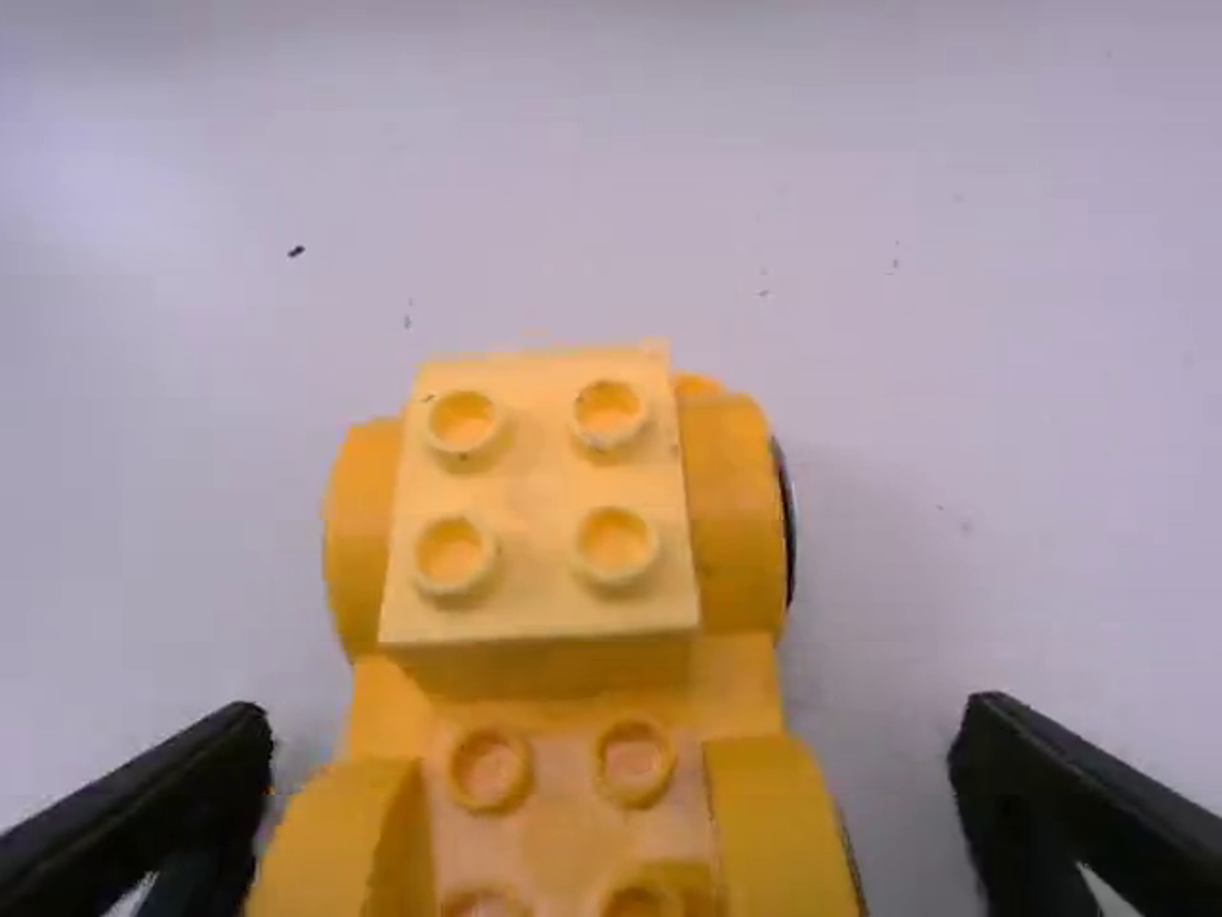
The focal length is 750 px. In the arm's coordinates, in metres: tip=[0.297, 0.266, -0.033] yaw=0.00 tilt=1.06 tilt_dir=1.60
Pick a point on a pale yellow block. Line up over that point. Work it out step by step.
Pale yellow block: at (543, 499)
Going straight down, the gripper lands at: (618, 742)
Gap right in the picture ≈ -0.006 m
Gap up in the picture ≈ 0.016 m
Picture right, in the arm's axes = (cos(yaw), sin(yaw)) = (cos(0.00), sin(0.00)) = (1.000, 0.000)
Picture up, in the arm's axes = (-sin(yaw), cos(yaw)) = (0.000, 1.000)
Move = gap right · picture right + gap up · picture up = -0.006 · (1.000, 0.000) + 0.016 · (0.000, 1.000) = (-0.006, 0.016) m
Target = tip + move = (0.297, 0.266) + (-0.006, 0.016) = (0.291, 0.282) m
Length of the move = √((-0.006)² + 0.016²) = 0.017 m
Lined up already (within 0.02 m)? 0.017 < 0.02, so yes
